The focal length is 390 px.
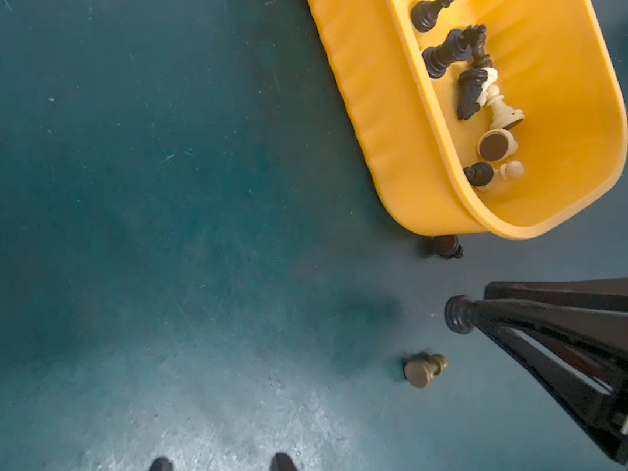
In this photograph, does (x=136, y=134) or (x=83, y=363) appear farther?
(x=136, y=134)

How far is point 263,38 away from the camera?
0.238 metres

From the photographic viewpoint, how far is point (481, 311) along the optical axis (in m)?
0.228

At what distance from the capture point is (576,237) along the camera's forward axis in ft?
1.251

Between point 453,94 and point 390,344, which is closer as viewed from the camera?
point 390,344

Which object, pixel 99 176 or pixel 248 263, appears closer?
pixel 99 176

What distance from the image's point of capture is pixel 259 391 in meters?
0.201

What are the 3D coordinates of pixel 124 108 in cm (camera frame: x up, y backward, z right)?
(5.9, -18.3, -9.5)

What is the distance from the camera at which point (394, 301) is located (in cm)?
26.2

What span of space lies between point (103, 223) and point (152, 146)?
0.045m

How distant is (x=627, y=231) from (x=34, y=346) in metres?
0.482

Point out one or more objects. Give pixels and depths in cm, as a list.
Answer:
- storage box (349, 44): 23.9 cm

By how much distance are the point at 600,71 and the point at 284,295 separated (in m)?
0.238

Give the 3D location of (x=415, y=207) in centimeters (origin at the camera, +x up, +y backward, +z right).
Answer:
(1.4, -24.1, 5.3)

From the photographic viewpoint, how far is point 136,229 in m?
0.177

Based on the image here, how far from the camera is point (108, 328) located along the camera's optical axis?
162 millimetres

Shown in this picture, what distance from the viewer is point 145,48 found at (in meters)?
0.195

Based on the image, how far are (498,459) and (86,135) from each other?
0.318 m
